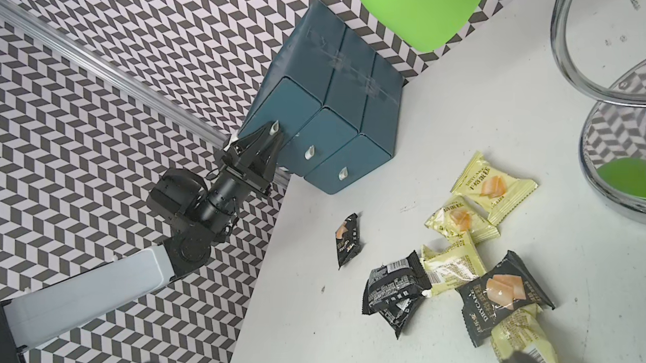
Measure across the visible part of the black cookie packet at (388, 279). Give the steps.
Real size ≈ 4.3 cm
Endpoints: (382, 266), (398, 301)
Size in the image = √((398 − 382)² + (301 − 266)²) = 38 px
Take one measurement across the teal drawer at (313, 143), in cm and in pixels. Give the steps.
Real size ≈ 6.8 cm
Endpoints: (300, 130), (328, 157)
Size in the image = √((328 − 300)² + (157 − 130)²) = 39 px
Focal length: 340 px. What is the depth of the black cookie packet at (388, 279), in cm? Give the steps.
Depth = focal length × real size ÷ size in the image = 340 × 4.3 ÷ 38 = 38.5 cm
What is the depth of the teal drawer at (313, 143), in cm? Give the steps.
Depth = focal length × real size ÷ size in the image = 340 × 6.8 ÷ 39 = 59.3 cm
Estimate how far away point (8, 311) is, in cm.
40.3
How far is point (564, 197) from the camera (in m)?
0.30
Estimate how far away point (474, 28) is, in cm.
54.1
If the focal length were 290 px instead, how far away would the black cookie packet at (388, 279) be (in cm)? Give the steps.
Depth = focal length × real size ÷ size in the image = 290 × 4.3 ÷ 38 = 32.8 cm
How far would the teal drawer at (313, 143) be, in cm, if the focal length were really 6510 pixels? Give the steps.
Depth = focal length × real size ÷ size in the image = 6510 × 6.8 ÷ 39 = 1135.1 cm
